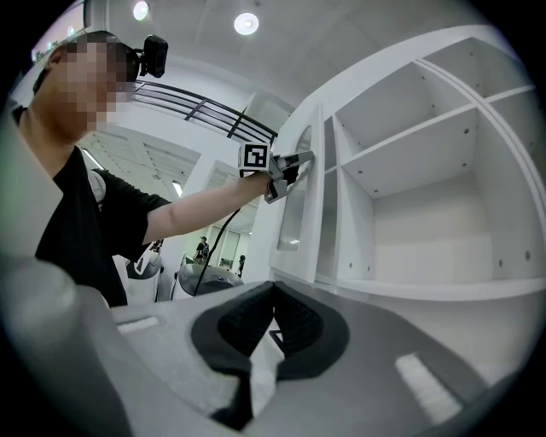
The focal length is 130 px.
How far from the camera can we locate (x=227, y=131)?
203.2cm

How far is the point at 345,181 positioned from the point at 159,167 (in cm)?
377.7

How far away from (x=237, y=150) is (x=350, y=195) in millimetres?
1902

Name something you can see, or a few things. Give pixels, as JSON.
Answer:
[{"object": "door", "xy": [299, 205]}]

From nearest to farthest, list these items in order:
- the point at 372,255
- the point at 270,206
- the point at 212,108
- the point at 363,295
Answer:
the point at 363,295, the point at 372,255, the point at 270,206, the point at 212,108

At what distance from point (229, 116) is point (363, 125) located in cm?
252.8

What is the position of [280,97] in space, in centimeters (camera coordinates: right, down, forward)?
(18.9, -327.1, 277.7)

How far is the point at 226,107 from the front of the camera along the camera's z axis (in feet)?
6.604

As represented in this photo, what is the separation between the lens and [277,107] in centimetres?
307.1

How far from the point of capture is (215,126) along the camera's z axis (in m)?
1.921

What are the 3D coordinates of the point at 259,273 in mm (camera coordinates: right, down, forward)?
(-129, 536, 1165)

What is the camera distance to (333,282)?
251 mm

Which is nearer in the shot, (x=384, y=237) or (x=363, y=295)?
(x=363, y=295)

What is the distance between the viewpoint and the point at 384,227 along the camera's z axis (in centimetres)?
38.3

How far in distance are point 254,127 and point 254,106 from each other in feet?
5.243

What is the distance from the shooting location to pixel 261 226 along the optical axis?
150.9 centimetres

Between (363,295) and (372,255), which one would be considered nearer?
(363,295)

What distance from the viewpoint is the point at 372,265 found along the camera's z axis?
14.27 inches
